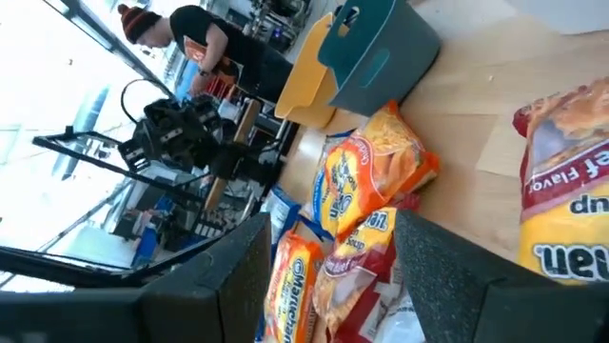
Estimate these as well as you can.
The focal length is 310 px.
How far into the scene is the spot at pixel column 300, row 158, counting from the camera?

64.7 cm

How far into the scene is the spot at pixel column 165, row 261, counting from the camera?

75.2 cm

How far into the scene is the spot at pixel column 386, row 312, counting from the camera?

21.6 cm

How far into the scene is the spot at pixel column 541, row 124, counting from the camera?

16.8 cm

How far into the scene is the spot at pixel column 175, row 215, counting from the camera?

226.2 cm

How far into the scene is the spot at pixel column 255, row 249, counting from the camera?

7.9 cm

